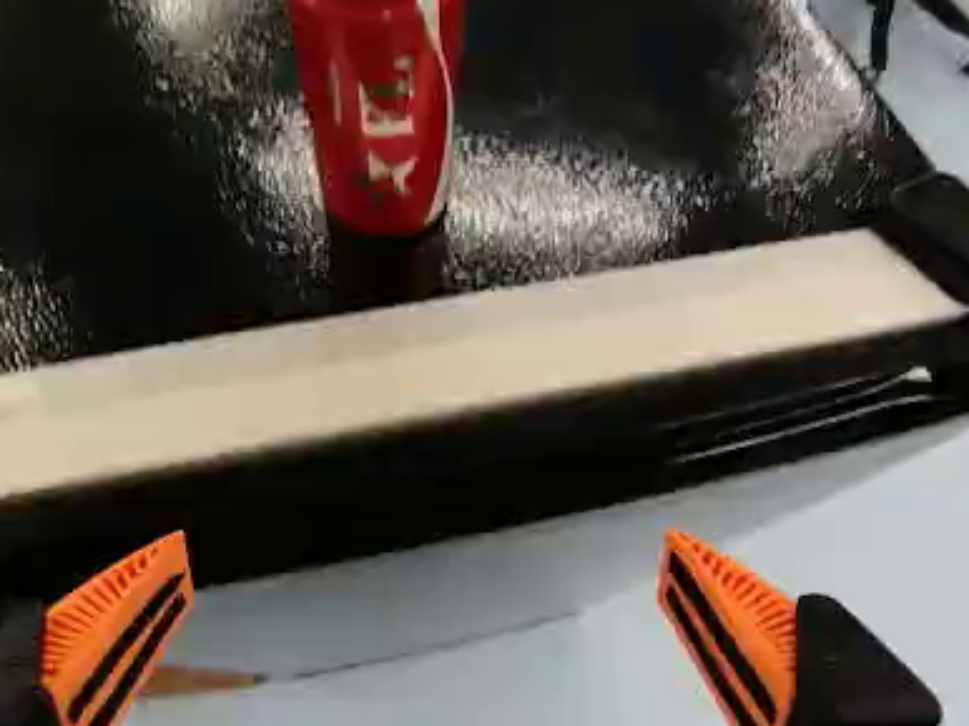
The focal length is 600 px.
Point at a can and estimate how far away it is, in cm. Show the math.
Position in the image: (375, 91)
Endpoints: (294, 61), (458, 61)
Size in pixels = 458 − 294 = 164 px
Real size ≈ 5.6 cm
Depth = focal length × real size ÷ size in pixels = 600 × 5.6 ÷ 164 = 20.5 cm
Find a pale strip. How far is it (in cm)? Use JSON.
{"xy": [417, 370], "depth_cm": 23.4}
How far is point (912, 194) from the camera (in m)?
0.261
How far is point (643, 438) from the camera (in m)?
0.233
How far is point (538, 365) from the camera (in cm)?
23.6
